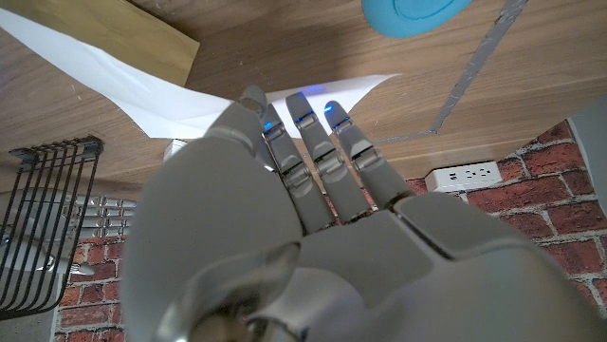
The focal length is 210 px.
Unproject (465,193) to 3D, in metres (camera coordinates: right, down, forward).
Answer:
(0.445, 0.041, 0.561)

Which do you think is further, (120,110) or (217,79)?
(120,110)

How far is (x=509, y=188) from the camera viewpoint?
0.531 meters

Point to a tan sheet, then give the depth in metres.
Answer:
(124, 34), 0.178 metres

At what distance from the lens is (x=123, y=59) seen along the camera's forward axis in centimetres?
19.4

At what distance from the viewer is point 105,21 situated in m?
0.168

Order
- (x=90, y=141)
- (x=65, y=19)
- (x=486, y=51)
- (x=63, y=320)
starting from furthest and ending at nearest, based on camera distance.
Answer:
(x=63, y=320), (x=90, y=141), (x=486, y=51), (x=65, y=19)

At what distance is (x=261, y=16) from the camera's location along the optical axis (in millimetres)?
174

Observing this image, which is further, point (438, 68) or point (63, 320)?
point (63, 320)

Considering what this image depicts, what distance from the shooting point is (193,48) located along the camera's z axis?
192 mm

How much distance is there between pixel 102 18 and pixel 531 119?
22.61 inches

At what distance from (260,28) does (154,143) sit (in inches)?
10.25

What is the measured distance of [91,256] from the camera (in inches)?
31.81

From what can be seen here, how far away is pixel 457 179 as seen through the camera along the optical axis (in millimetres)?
510

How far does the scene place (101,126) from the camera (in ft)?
0.939

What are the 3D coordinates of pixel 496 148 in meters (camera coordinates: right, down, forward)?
(0.421, -0.055, 0.447)

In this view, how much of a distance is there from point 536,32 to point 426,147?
0.744 feet

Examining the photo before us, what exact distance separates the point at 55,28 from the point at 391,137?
0.411 metres

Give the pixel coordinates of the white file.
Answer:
(180,100)
